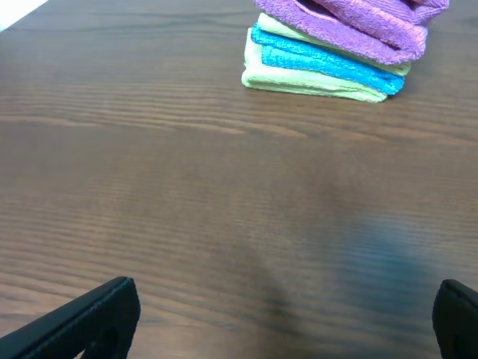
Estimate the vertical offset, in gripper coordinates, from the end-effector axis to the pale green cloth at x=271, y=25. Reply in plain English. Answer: The up/down move of the end effector in its own frame that lines it up with the pale green cloth at x=271, y=25 is 69 mm up.
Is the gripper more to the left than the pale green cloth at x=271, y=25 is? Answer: no
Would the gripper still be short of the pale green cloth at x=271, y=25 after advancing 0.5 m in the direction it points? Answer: no
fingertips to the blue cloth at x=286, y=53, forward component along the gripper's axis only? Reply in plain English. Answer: The gripper's remaining advance to be level with the blue cloth at x=286, y=53 is 274 mm.
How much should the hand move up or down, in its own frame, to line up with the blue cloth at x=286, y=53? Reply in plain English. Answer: In gripper coordinates, the vertical correction needed to align with the blue cloth at x=286, y=53 is 44 mm up.
